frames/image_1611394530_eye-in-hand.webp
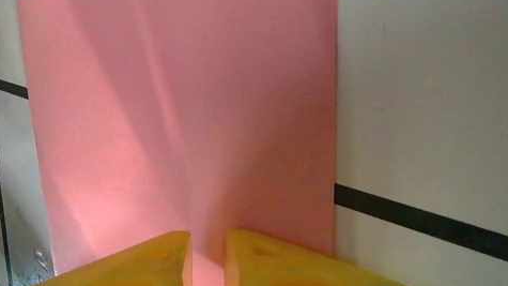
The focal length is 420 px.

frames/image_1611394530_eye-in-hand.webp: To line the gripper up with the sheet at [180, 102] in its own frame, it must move 3 centimetres up.
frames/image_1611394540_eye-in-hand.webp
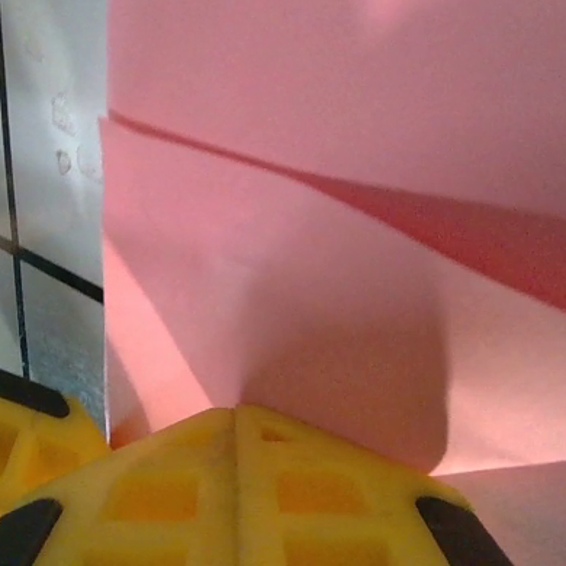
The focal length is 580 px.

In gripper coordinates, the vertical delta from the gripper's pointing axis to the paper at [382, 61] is 6 centimetres up.
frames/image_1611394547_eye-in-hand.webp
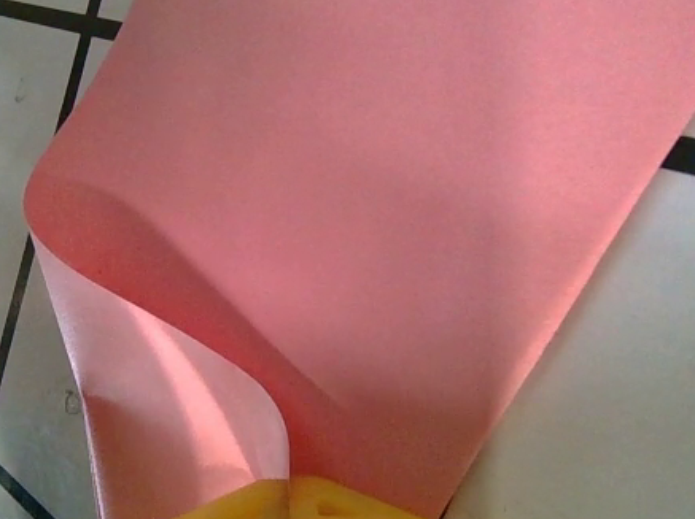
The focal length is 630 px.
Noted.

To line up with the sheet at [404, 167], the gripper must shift right.
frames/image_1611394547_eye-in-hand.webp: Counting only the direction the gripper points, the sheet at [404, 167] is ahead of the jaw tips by 2 centimetres.
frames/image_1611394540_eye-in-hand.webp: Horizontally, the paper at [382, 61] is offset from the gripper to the right.
